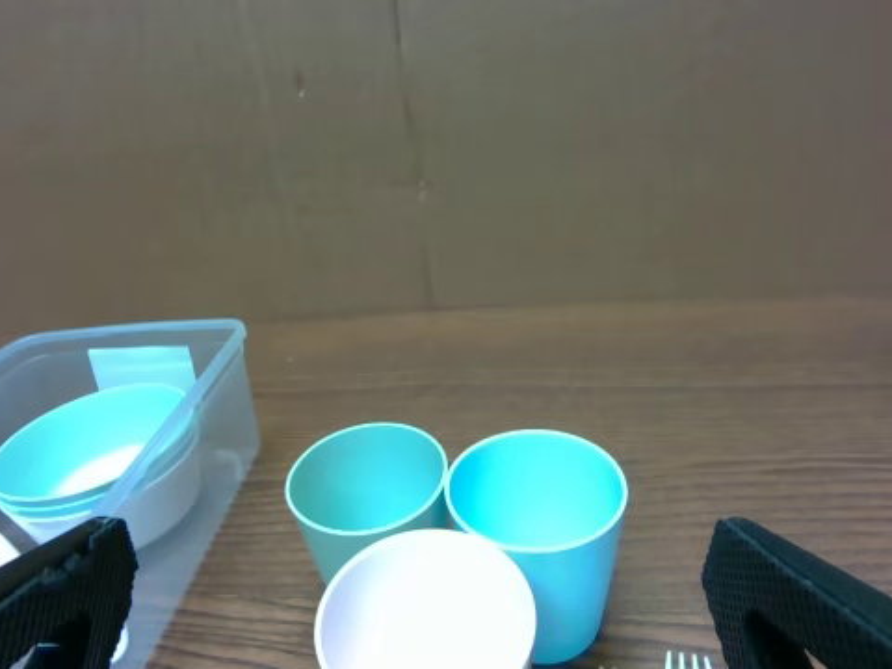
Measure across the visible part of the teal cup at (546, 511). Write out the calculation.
Physical size: about 8.6 cm
Endpoints: (502, 435), (603, 609)
Size in pixels = sqrt((603 - 502)^2 + (609 - 435)^2) = 201 px
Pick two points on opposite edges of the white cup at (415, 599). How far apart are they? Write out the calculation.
Physical size: about 7.4 cm
Endpoints: (322, 599), (532, 599)
Size in pixels = 532 - 322 = 210 px
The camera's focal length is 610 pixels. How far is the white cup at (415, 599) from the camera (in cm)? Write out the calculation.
Depth = focal length * physical size / size in pixels = 610 * 7.4 / 210 = 21.5 cm
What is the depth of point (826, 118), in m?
0.50
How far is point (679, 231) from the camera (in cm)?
55.9
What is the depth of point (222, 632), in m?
0.31
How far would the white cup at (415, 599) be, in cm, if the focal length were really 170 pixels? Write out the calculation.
Depth = focal length * physical size / size in pixels = 170 * 7.4 / 210 = 6.0 cm
